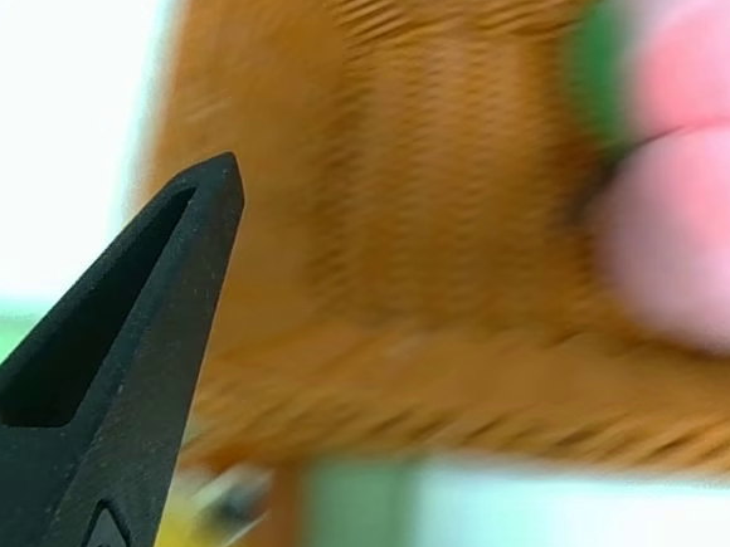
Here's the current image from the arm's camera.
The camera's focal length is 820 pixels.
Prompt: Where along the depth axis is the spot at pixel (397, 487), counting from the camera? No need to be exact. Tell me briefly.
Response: The spot at pixel (397, 487) appears at a camera distance of 30 cm.

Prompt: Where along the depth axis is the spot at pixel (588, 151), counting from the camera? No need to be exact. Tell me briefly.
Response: The spot at pixel (588, 151) appears at a camera distance of 31 cm.

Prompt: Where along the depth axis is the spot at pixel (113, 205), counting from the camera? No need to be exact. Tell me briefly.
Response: The spot at pixel (113, 205) appears at a camera distance of 35 cm.

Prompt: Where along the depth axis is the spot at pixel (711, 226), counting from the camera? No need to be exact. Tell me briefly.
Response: The spot at pixel (711, 226) appears at a camera distance of 20 cm.

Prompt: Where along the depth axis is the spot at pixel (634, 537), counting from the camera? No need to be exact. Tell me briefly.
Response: The spot at pixel (634, 537) appears at a camera distance of 28 cm.

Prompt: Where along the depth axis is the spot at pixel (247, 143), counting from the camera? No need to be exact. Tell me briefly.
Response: The spot at pixel (247, 143) appears at a camera distance of 27 cm.

